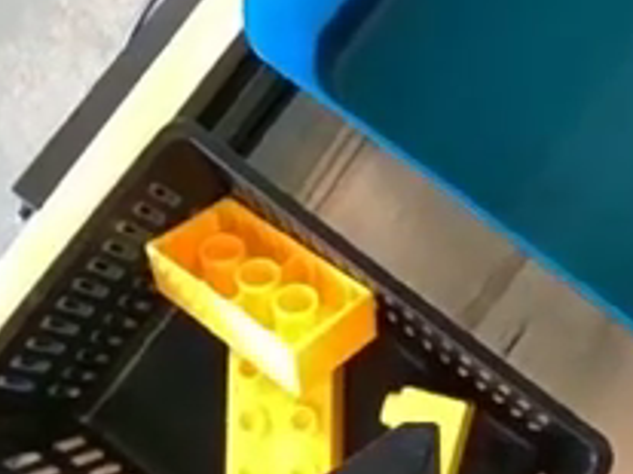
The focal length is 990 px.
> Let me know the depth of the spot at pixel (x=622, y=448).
303 mm.
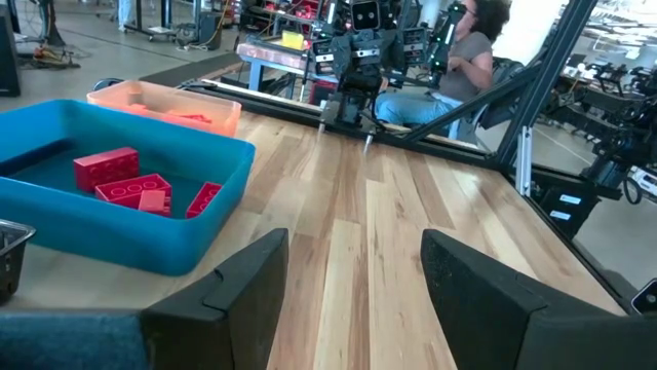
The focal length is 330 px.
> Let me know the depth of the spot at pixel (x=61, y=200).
252 mm.
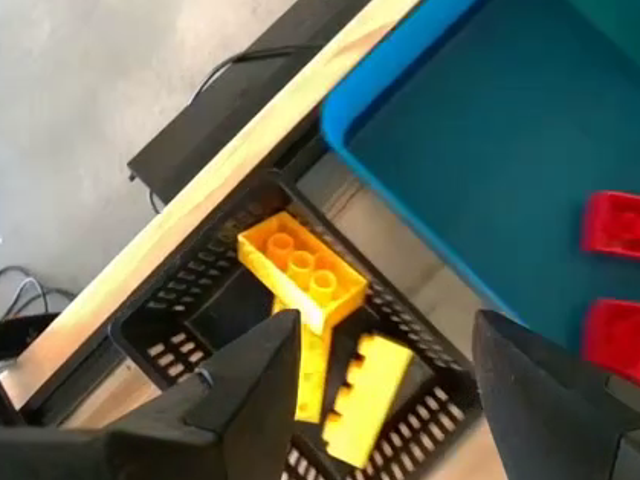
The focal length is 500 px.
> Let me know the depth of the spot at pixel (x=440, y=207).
286 mm.
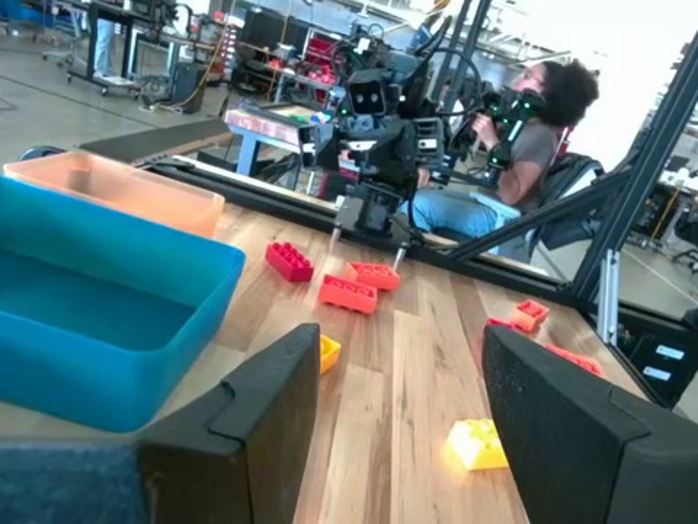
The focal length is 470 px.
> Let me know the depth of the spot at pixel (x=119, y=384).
272 mm.
